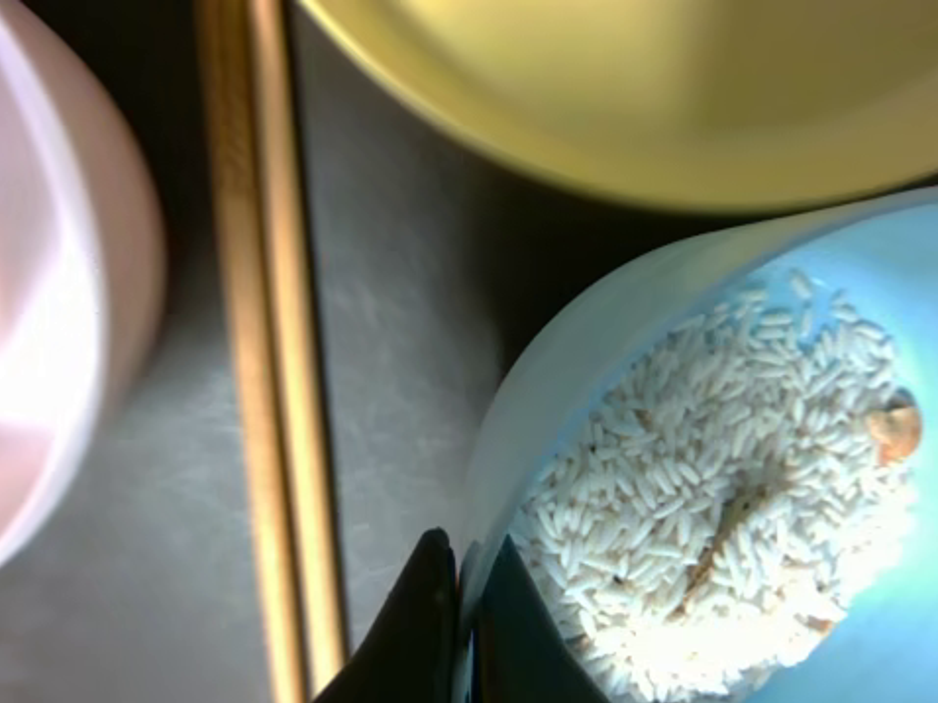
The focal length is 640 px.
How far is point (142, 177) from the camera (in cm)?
12.5
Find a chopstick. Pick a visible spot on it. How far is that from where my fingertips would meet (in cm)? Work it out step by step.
Where the fingertips would meet: at (455, 584), depth ~ 9.5 cm
Chopstick: at (248, 79), depth ~ 12.3 cm
Ahead = object depth - fingertip depth = 12.3 - 9.5 = 2.8 cm
Right of the fingertips ~ -4.0 cm
Down from the fingertips ~ -8.7 cm
Total distance = sqrt(ahead**2 + right**2 + down**2) = sqrt(2.8**2 + (-4.0)**2 + (-8.7)**2) = 10.0 cm
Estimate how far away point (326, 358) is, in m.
0.14
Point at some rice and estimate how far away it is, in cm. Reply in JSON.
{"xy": [713, 519], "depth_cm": 13.3}
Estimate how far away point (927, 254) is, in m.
0.11
